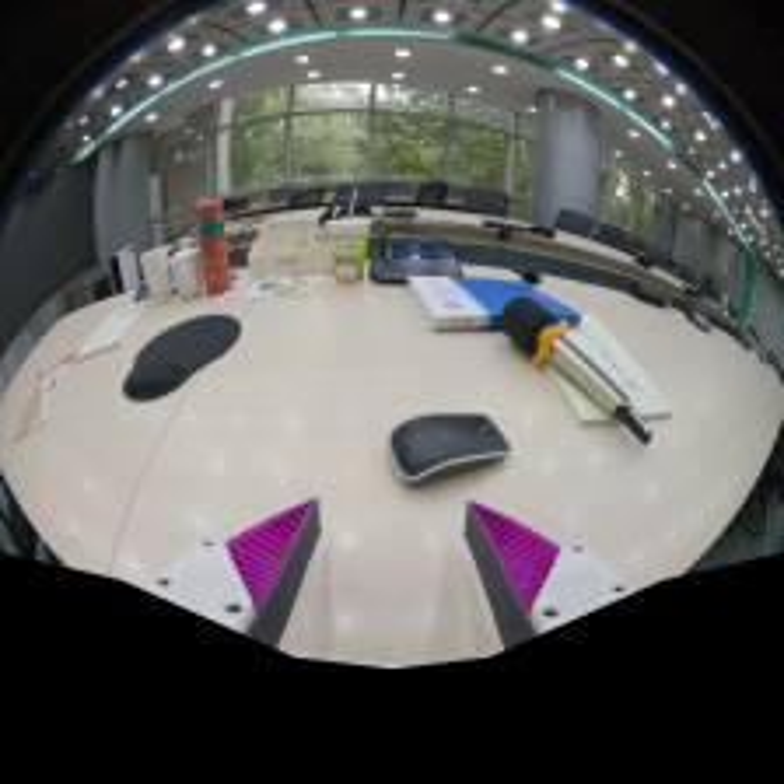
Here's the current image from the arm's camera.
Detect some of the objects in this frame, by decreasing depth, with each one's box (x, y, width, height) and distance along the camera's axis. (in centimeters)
1. black office chair: [592, 224, 38, 28]; 278.3 cm
2. black office chair: [556, 210, 39, 28]; 265.3 cm
3. black office chair: [466, 186, 45, 31]; 262.6 cm
4. black office chair: [416, 182, 32, 24]; 244.5 cm
5. black office chair: [287, 189, 39, 21]; 237.8 cm
6. beige box: [248, 220, 84, 56]; 66.8 cm
7. black electronic device: [371, 242, 91, 42]; 63.1 cm
8. white cup: [172, 248, 31, 53]; 54.1 cm
9. green and white carton: [326, 217, 45, 67]; 52.7 cm
10. white cup: [140, 245, 32, 59]; 51.2 cm
11. red bottle: [196, 200, 35, 94]; 50.0 cm
12. blue and white book: [410, 276, 171, 53]; 48.4 cm
13. pale green notepad: [546, 315, 126, 109]; 45.9 cm
14. black mouse pad: [122, 315, 120, 87]; 38.4 cm
15. microphone: [500, 298, 151, 146]; 37.3 cm
16. black computer mouse: [388, 413, 123, 70]; 24.3 cm

